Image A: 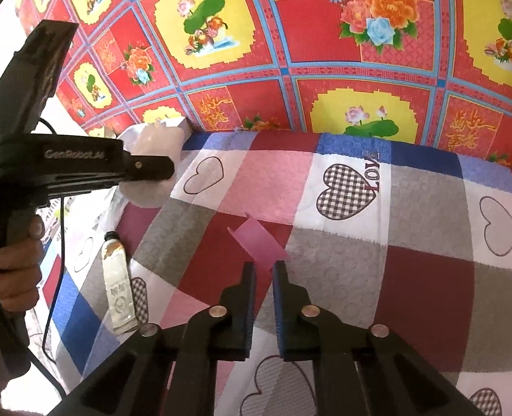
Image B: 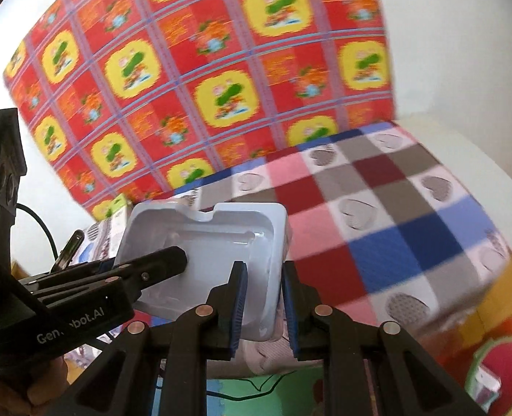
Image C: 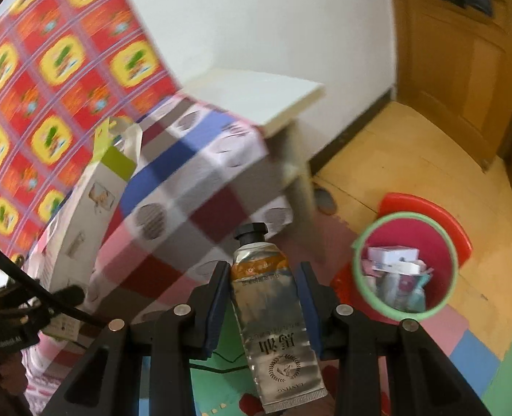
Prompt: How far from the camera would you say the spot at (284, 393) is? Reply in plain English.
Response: Looks like 7.6 cm.

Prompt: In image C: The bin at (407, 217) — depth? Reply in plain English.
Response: Around 43.0 cm.

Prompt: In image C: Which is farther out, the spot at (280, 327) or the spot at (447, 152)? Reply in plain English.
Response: The spot at (447, 152).

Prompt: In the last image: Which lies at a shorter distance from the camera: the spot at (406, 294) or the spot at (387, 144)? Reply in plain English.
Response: The spot at (406, 294) is the nearer one.

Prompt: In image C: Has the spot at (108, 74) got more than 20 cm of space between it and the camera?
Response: yep

